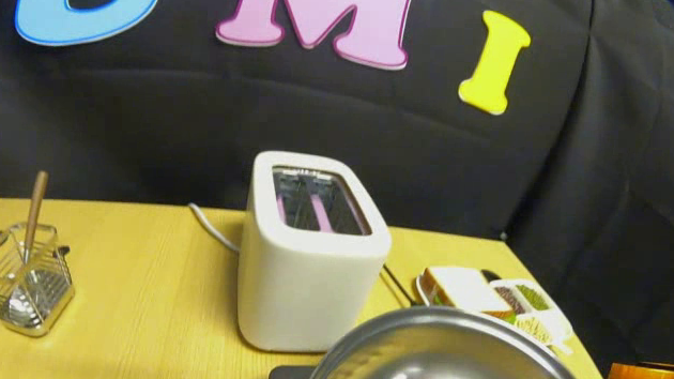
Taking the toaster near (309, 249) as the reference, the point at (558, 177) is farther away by 0.618 m.
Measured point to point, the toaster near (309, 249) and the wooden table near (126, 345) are 0.234 m apart.
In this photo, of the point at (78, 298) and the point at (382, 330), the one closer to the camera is the point at (382, 330).
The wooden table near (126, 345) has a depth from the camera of 0.280 m.
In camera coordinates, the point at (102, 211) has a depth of 0.512 m.
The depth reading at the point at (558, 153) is 0.884 m.
